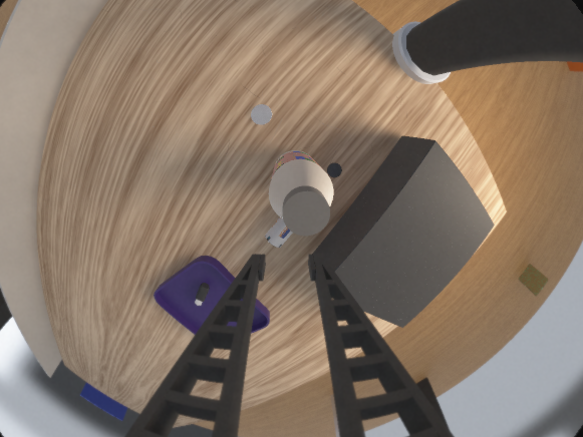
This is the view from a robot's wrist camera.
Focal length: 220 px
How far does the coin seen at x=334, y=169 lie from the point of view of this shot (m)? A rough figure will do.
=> 0.27
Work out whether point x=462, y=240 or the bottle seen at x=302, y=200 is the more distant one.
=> point x=462, y=240
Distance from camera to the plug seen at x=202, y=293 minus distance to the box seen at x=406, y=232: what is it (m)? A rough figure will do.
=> 0.10
